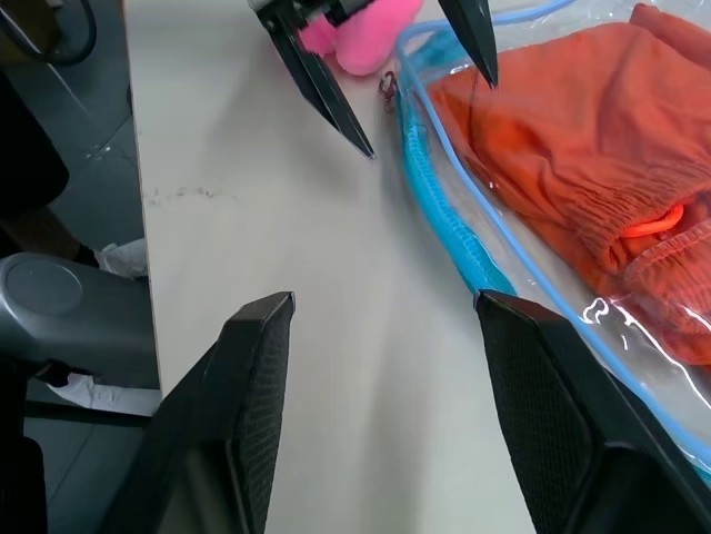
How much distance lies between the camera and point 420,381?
0.187m

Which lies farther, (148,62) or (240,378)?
(148,62)

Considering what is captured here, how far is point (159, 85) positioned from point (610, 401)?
1.100 feet

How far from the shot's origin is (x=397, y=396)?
0.184 meters

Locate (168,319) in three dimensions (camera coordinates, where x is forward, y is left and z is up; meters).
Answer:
(0.209, 0.086, -0.026)

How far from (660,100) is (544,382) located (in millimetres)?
222

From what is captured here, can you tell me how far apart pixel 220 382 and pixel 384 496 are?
0.126 metres

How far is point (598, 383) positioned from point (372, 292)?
0.492 ft

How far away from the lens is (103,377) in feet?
1.345

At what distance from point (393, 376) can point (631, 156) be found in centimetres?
15.3

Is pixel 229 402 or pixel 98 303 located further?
pixel 98 303

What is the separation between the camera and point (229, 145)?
27.2 cm

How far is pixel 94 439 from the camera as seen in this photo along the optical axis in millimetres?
855

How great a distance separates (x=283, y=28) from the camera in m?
0.189

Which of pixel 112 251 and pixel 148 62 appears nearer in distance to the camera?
pixel 148 62

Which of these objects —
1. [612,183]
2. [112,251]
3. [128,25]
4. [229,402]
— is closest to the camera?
[229,402]

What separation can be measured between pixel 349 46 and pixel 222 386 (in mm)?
238

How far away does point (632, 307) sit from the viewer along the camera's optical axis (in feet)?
0.595

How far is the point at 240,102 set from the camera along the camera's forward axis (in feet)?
0.957

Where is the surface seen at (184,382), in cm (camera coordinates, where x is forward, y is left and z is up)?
(6.6, 2.5, -1.7)

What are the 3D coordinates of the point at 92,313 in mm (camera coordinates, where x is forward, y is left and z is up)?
(379, 222, -41)

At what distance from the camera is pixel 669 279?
16.6 cm

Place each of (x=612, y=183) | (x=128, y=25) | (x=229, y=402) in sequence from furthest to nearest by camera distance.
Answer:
(x=128, y=25) → (x=612, y=183) → (x=229, y=402)
